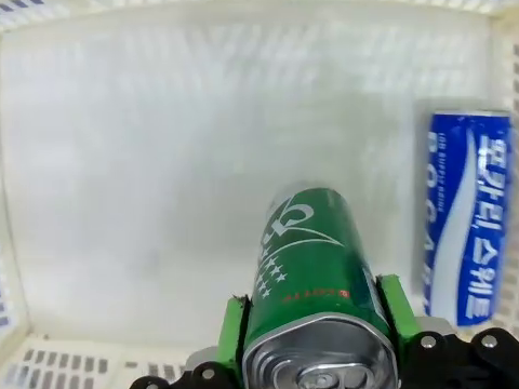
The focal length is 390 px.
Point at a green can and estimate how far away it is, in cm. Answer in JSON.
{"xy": [317, 359], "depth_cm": 10.6}
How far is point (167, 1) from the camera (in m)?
0.206
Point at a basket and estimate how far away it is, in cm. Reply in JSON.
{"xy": [157, 72], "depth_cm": 22.1}
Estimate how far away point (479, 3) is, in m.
0.199
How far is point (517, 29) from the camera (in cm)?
20.2
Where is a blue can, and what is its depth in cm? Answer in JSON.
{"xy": [468, 166], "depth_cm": 20.3}
